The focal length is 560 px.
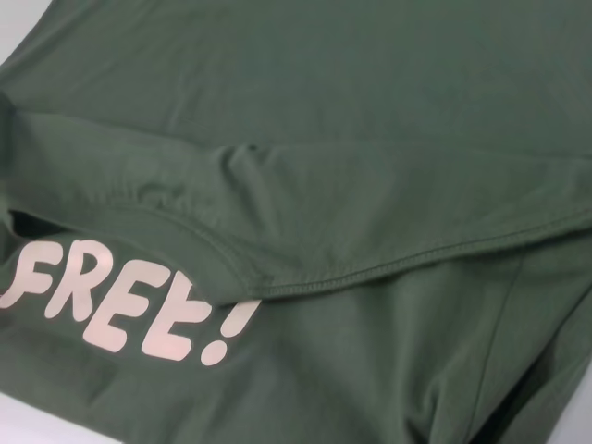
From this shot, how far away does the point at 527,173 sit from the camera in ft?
0.893

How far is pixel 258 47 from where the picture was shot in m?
0.408

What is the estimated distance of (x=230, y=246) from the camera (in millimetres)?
301

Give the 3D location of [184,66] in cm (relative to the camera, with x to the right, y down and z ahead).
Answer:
(-8.8, -11.9, 42.5)

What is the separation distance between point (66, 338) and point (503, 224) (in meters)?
0.233

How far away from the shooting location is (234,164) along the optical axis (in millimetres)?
335

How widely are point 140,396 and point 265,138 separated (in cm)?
16.7

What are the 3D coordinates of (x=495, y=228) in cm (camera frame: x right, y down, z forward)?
(8.9, 0.2, 25.8)

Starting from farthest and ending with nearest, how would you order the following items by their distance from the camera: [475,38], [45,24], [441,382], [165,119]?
[45,24] > [165,119] > [475,38] > [441,382]

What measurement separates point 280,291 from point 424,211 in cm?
8.1

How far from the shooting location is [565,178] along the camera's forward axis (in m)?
0.263

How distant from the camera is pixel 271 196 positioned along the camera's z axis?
31.2 centimetres

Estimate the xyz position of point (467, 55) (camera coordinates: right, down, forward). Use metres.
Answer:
(0.098, -0.099, 0.332)

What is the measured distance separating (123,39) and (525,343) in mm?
408

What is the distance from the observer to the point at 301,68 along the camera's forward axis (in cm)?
37.7

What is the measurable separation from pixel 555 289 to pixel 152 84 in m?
0.318

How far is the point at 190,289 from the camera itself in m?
0.296

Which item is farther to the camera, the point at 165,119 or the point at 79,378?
the point at 165,119

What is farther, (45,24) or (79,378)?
(45,24)

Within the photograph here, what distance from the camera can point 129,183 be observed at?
35.2 cm

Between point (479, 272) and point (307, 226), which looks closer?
point (479, 272)

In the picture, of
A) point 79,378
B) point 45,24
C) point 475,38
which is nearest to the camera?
point 79,378

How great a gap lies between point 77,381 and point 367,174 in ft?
0.597
